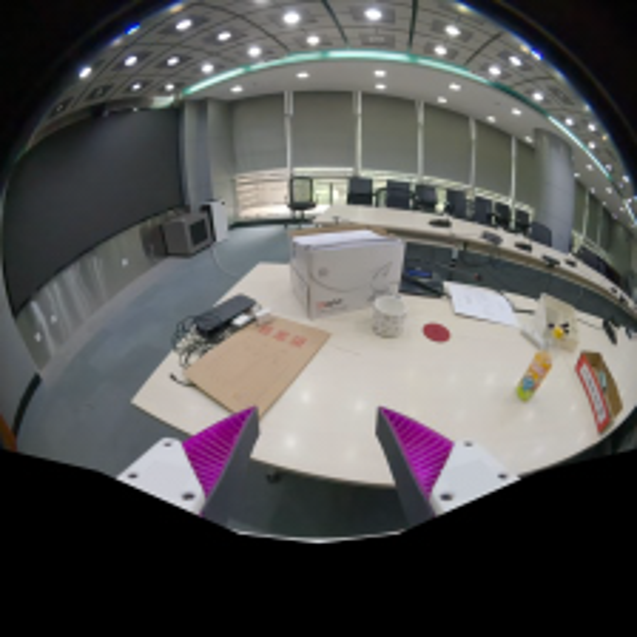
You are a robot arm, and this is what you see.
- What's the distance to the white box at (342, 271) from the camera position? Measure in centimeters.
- Maybe 69.2 cm.
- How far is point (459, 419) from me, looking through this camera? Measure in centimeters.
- I'd estimate 44.0 cm.
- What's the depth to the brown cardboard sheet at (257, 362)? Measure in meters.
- Around 0.599 m.
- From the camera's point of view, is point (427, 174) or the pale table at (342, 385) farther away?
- Point (427, 174) is further.
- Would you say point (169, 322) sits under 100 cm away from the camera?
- nope
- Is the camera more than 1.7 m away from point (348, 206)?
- yep
